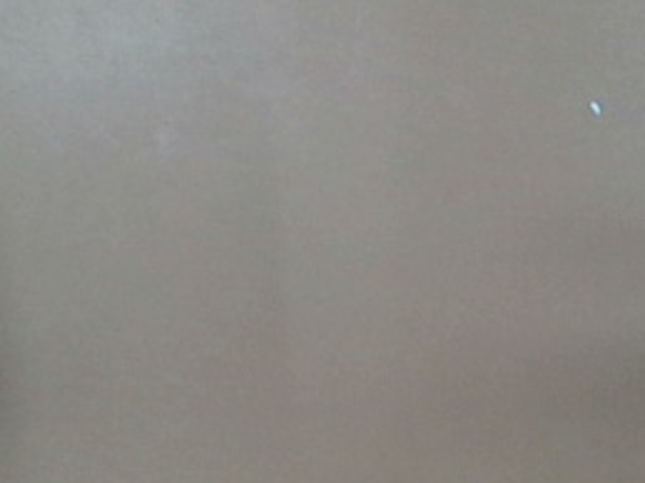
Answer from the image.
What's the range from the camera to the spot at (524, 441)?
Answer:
Looks like 590 mm.
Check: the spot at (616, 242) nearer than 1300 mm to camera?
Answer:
yes
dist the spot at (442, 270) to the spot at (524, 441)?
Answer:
roughly 118 mm
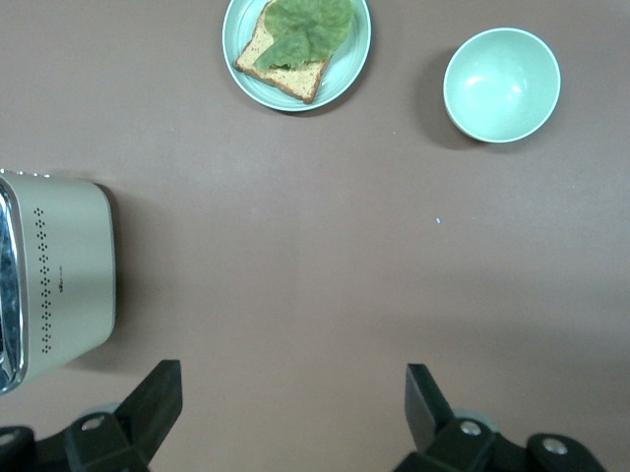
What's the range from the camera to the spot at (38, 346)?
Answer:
Looks like 429 mm.
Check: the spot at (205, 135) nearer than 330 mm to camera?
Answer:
no
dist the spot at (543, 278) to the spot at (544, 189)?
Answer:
roughly 121 mm
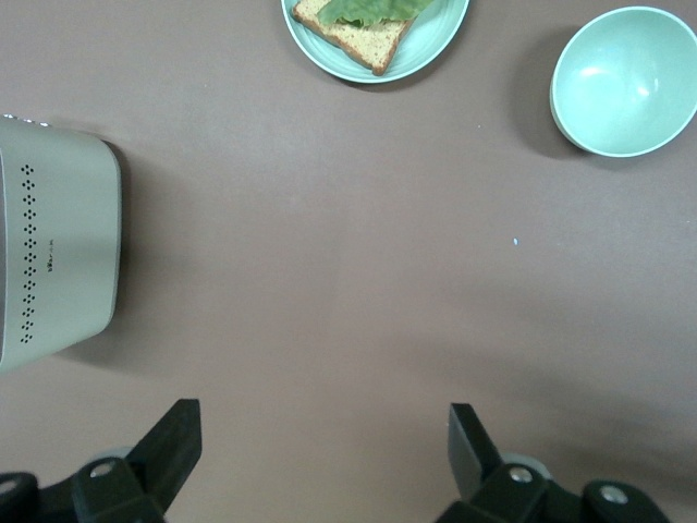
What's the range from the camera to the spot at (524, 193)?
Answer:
Looks like 466 mm.
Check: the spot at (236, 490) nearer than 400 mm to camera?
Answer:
no
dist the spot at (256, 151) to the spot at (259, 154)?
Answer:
roughly 5 mm
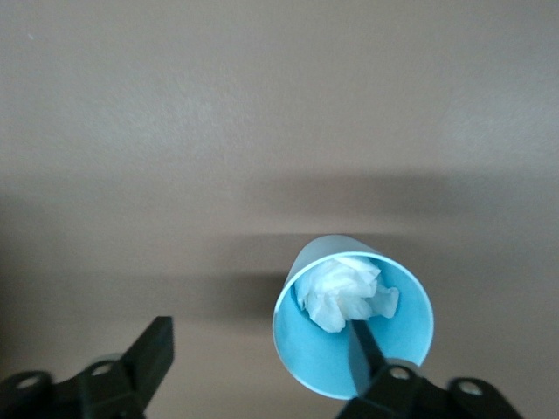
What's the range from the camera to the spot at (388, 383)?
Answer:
Looks like 104 mm.
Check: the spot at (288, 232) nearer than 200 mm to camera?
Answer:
no
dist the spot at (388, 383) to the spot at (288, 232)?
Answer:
roughly 145 mm
